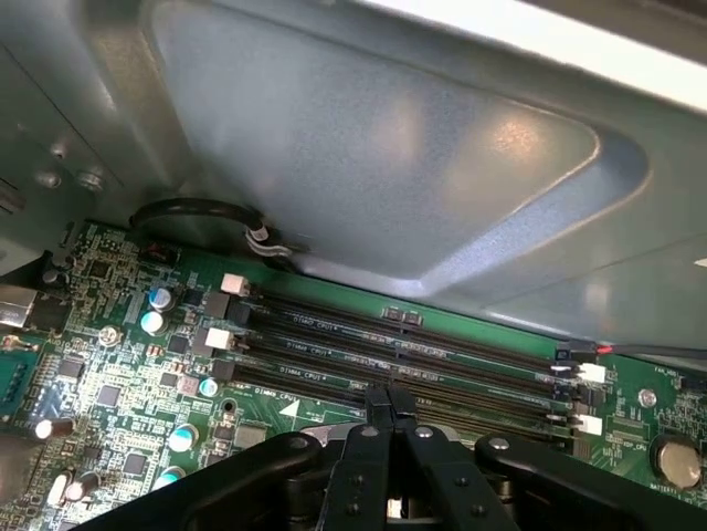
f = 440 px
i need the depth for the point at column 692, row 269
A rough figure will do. 4 inches
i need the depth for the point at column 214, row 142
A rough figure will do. 4 inches
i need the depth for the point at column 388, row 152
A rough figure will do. 3 inches
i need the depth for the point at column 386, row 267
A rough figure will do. 7 inches
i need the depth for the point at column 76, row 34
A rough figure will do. 3 inches
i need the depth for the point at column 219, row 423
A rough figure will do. 6 inches
